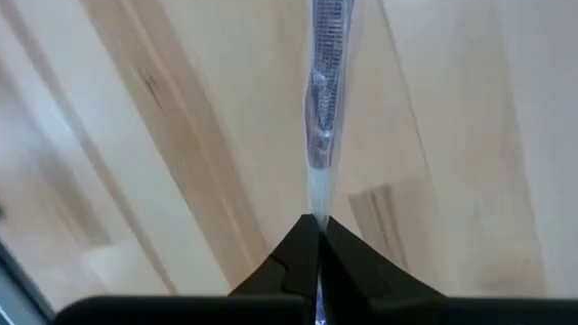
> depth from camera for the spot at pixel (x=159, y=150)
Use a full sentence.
Relative to the camera, the spot at pixel (x=159, y=150) sits at a depth of 183 millimeters.
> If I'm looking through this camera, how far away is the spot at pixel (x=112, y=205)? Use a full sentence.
The distance from the camera to the spot at pixel (x=112, y=205) comes out to 199 millimeters.
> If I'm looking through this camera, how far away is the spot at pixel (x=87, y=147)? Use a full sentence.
Relative to the camera, the spot at pixel (x=87, y=147) sits at a depth of 187 millimeters.
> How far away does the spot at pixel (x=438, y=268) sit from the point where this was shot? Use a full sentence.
The spot at pixel (x=438, y=268) appears at a camera distance of 186 millimeters.
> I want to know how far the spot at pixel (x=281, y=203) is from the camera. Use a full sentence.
The picture puts the spot at pixel (x=281, y=203) at a depth of 184 millimeters.
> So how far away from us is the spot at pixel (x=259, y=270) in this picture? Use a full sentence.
Seen from the camera, the spot at pixel (x=259, y=270) lies at a depth of 69 millimeters.
